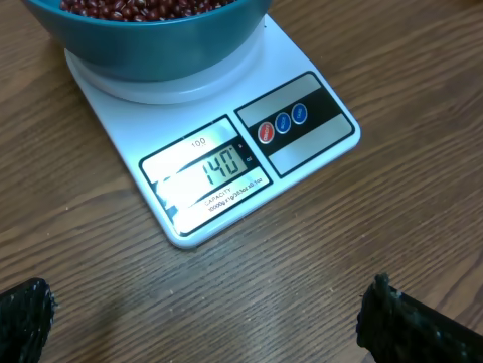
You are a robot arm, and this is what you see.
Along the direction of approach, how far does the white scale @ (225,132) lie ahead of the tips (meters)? 0.137
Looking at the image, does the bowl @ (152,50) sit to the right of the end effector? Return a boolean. False
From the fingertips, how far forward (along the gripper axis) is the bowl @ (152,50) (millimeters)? 100
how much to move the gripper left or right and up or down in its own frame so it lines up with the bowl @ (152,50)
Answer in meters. left by 0.029; up by 0.060
